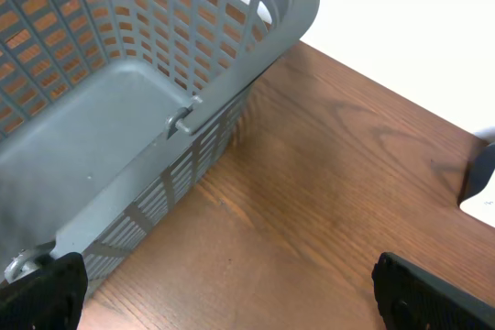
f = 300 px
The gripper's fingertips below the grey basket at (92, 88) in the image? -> Yes.
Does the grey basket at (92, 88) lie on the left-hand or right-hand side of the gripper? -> Left.
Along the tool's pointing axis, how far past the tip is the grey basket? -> 0.386 m.
